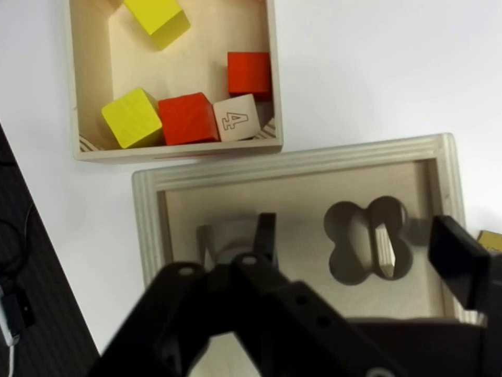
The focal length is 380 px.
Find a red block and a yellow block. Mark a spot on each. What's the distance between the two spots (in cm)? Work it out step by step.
Red block: pixel (185, 111), depth: about 23.9 cm
Yellow block: pixel (129, 114), depth: about 23.8 cm
Gap across the image: about 3.4 cm
Depth gap = 23.9 - 23.8 = 0.1 cm
Total distance = sqrt(gap across the image^2 + depth gap^2) = sqrt(3.4^2 + 0.1^2) = 3.4 cm
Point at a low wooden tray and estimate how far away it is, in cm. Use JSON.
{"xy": [292, 185], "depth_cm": 16.9}
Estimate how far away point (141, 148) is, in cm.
24.0
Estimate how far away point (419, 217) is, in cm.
17.0
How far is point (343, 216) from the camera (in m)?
0.171
